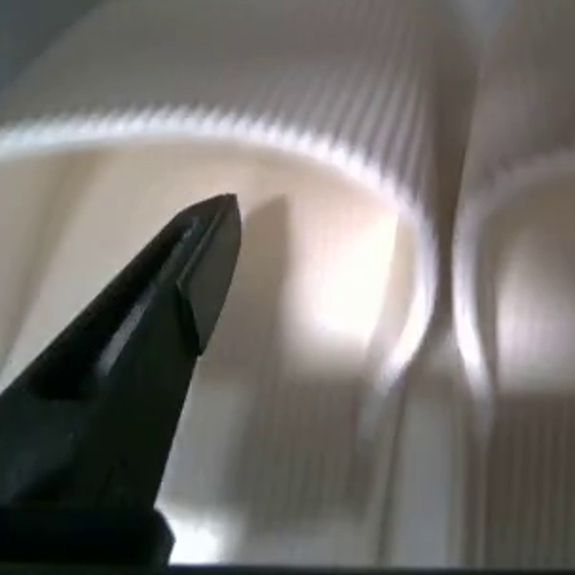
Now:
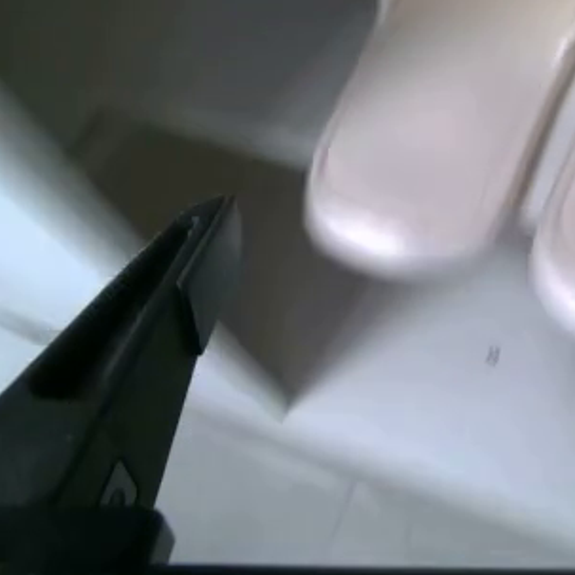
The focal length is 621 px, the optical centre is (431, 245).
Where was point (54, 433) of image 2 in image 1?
on the gripper
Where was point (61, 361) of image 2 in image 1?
on the gripper
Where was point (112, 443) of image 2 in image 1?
on the gripper
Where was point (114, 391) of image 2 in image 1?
on the gripper
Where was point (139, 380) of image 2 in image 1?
on the gripper
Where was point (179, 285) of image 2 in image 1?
on the gripper
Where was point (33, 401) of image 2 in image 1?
on the gripper
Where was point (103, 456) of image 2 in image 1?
on the gripper
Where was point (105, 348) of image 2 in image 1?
on the gripper
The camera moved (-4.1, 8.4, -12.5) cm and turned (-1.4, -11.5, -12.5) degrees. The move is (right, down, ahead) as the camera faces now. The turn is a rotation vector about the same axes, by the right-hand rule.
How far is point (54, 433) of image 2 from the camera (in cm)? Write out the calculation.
Match in image 1: it moves with the camera, so can't triangulate
Depth by eye ~ 6.8 cm
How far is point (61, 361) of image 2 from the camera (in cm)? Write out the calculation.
Match in image 1: it moves with the camera, so can't triangulate
Depth by eye ~ 7.8 cm
